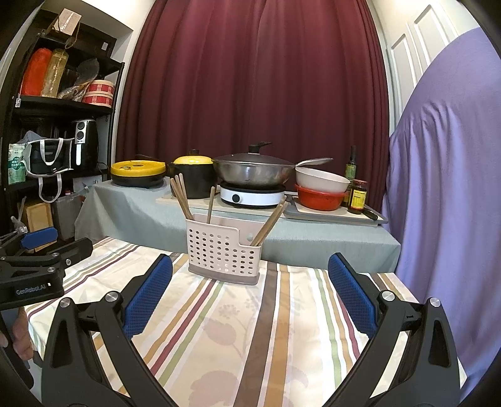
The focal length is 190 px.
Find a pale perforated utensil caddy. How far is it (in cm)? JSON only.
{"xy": [219, 252], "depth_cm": 43.4}
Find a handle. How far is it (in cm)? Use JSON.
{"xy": [317, 161], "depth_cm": 80.1}
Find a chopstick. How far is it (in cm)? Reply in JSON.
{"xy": [266, 228], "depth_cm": 38.2}
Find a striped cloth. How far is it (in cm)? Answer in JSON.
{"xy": [281, 341], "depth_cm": 27.0}
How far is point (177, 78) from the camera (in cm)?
100.6
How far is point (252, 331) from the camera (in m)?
0.29
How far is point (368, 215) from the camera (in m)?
0.65
